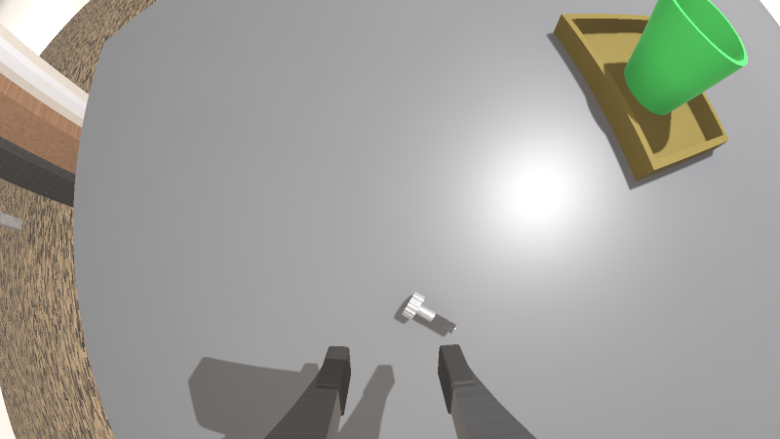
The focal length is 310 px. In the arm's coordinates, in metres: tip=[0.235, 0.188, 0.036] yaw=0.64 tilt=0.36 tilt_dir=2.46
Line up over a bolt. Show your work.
Bolt: pixel (426, 313)
Where the gripper would land: (403, 336)
Offset right in the image ≈ 0.011 m
Offset up in the image ≈ 0.011 m
Image right, in the arm's axes = (cos(yaw), sin(yaw)) = (cos(0.64), sin(0.64)) = (0.802, 0.597)
Image up, in the arm's axes = (-sin(yaw), cos(yaw)) = (-0.597, 0.802)
Move = offset right × image right + offset up × image up = 0.011 × (0.802, 0.597) + 0.011 × (-0.597, 0.802) = (0.002, 0.015) m
Goal = tip + move = (0.235, 0.188) + (0.002, 0.015) = (0.237, 0.203) m
Length of the move = √(0.002² + 0.015²) = 0.015 m
Lined up to begin with (within 0.02 m)? 0.015 < 0.02, so yes
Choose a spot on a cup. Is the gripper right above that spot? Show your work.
Cup: pixel (682, 50)
Where the gripper would land: (403, 336)
Offset right in the image ≈ 0.153 m
Offset up in the image ≈ 0.124 m
Image right, in the arm's axes = (cos(yaw), sin(yaw)) = (cos(0.64), sin(0.64)) = (0.802, 0.597)
Image up, in the arm's axes = (-sin(yaw), cos(yaw)) = (-0.597, 0.802)
Move = offset right × image right + offset up × image up = 0.153 × (0.802, 0.597) + 0.124 × (-0.597, 0.802) = (0.049, 0.191) m
Goal = tip + move = (0.235, 0.188) + (0.049, 0.191) = (0.284, 0.379) m
Length of the move = √(0.049² + 0.191²) = 0.197 m
Lined up (within 0.02 m)? 0.197 ≥ 0.02, so no
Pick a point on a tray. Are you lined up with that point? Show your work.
Tray: pixel (657, 128)
Where the gripper would land: (403, 336)
Offset right in the image ≈ 0.171 m
Offset up in the image ≈ 0.107 m
Image right, in the arm's axes = (cos(yaw), sin(yaw)) = (cos(0.64), sin(0.64)) = (0.802, 0.597)
Image up, in the arm's axes = (-sin(yaw), cos(yaw)) = (-0.597, 0.802)
Move = offset right × image right + offset up × image up = 0.171 × (0.802, 0.597) + 0.107 × (-0.597, 0.802) = (0.073, 0.188) m
Goal = tip + move = (0.235, 0.188) + (0.073, 0.188) = (0.308, 0.376) m
Length of the move = √(0.073² + 0.188²) = 0.202 m
Lined up (within 0.02 m)? 0.202 ≥ 0.02, so no
